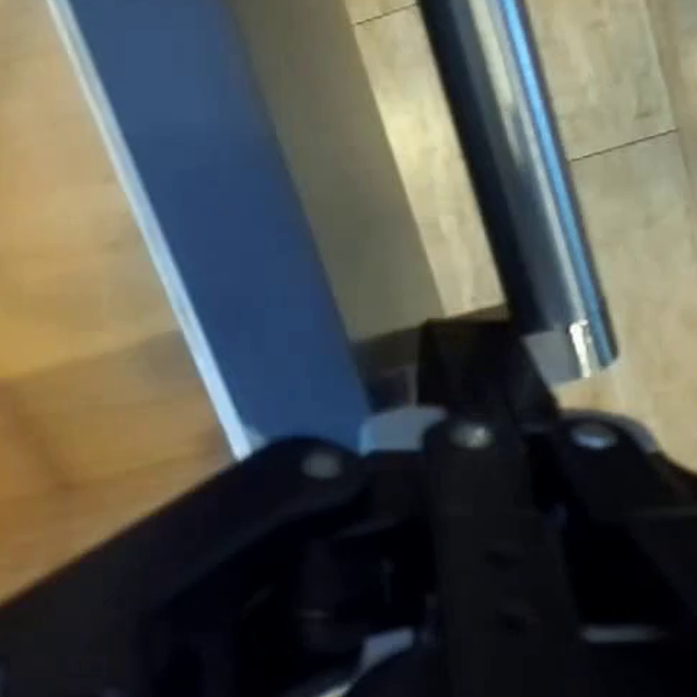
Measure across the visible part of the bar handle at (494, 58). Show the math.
Physical size ≈ 1.4 cm
Edges: (439, 73), (536, 47)
Size in pixels = √((536 - 439)² + (73 - 47)²) = 100 px
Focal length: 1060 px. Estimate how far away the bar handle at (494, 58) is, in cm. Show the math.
Distance = focal length · physical size / size in pixels = 1060 · 1.4 / 100 = 14.8 cm
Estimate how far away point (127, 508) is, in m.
0.268
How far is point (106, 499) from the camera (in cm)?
27.6
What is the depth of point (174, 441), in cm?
28.1
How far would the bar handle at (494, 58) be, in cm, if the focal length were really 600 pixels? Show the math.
Distance = focal length · physical size / size in pixels = 600 · 1.4 / 100 = 8.4 cm
